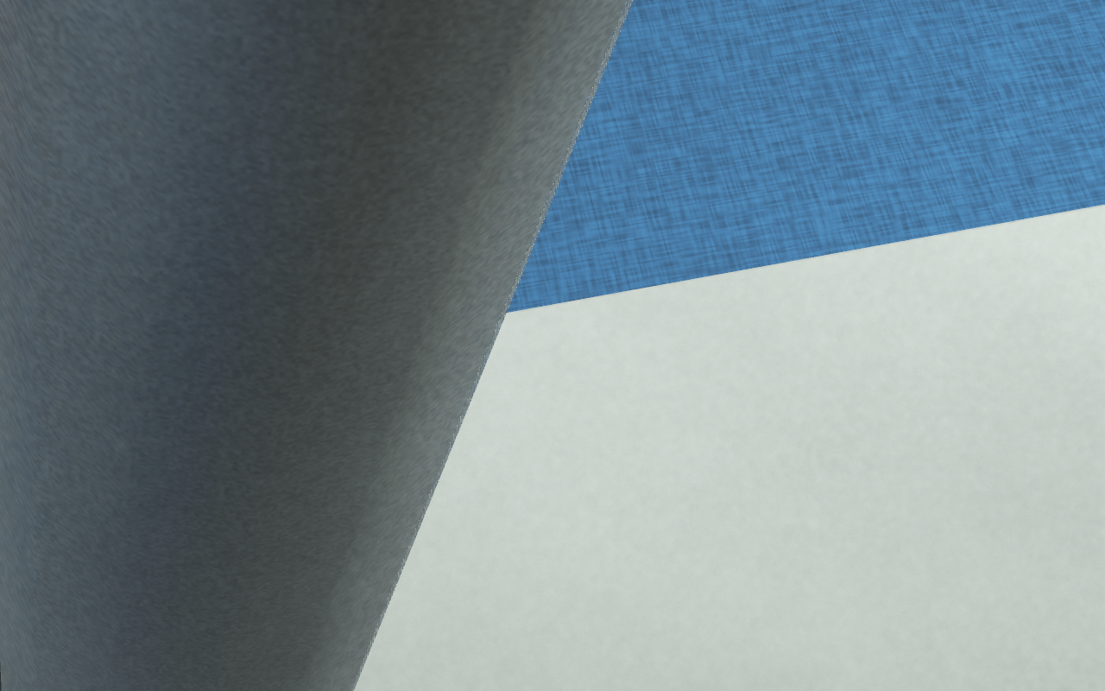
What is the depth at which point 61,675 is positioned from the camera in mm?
286

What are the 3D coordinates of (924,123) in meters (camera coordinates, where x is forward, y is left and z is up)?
(1.843, -0.394, 0.234)

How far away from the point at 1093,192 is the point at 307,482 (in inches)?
66.65

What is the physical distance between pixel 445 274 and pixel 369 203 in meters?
0.019

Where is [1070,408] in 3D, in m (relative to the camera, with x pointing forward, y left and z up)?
(0.617, -0.183, -0.022)

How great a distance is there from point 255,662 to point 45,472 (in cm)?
5.3

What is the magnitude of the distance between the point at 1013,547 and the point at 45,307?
451 millimetres

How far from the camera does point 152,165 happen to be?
167mm

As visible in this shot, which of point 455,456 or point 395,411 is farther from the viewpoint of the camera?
point 455,456

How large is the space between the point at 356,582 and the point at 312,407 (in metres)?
0.063

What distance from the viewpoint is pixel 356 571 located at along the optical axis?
0.835ft

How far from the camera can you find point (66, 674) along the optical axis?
284 mm

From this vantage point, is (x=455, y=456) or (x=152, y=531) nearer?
(x=152, y=531)

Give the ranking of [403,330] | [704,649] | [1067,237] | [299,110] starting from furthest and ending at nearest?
[1067,237]
[704,649]
[403,330]
[299,110]

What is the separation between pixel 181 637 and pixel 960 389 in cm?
41.6

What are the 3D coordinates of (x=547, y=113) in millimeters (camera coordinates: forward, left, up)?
(175, 0, 23)

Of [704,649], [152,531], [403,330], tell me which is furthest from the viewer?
[704,649]

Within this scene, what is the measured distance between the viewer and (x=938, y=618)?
22.70 inches

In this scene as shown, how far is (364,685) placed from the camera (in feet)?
1.856

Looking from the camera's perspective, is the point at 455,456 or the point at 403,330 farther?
the point at 455,456

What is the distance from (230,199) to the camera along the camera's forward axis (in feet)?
0.556

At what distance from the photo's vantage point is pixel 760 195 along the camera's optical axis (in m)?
1.796

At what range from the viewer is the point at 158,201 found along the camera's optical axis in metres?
0.171
